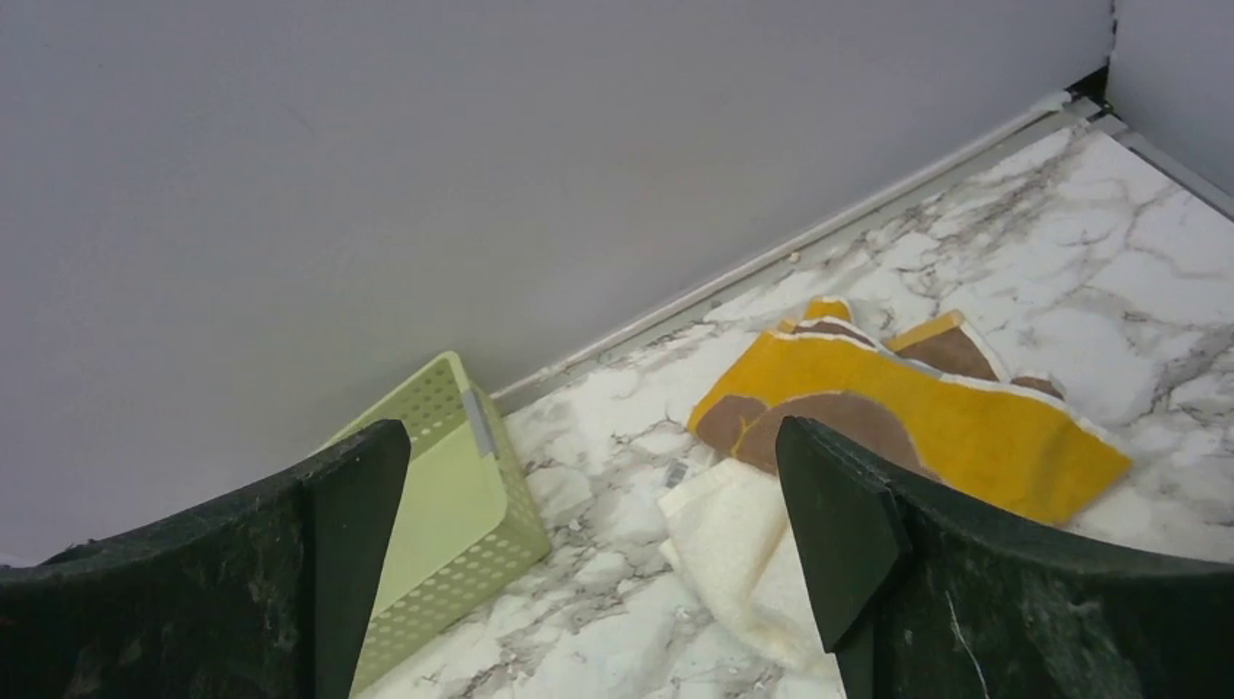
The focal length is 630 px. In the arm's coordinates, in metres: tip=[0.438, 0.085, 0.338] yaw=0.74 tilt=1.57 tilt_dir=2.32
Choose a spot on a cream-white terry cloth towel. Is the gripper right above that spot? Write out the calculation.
Cream-white terry cloth towel: at (731, 546)
Where the gripper would land: (870, 687)
Gap right in the picture ≈ -0.059 m
Gap up in the picture ≈ 0.081 m
Picture right, in the arm's axes = (cos(yaw), sin(yaw)) = (cos(0.74), sin(0.74)) = (0.738, 0.674)
Picture up, in the arm's axes = (-sin(yaw), cos(yaw)) = (-0.674, 0.738)
Move = gap right × picture right + gap up × picture up = -0.059 × (0.738, 0.674) + 0.081 × (-0.674, 0.738) = (-0.098, 0.020) m
Goal = tip + move = (0.438, 0.085) + (-0.098, 0.020) = (0.340, 0.105) m
Length of the move = √((-0.098)² + 0.020²) = 0.100 m
Lined up (within 0.02 m)? 0.100 ≥ 0.02, so no
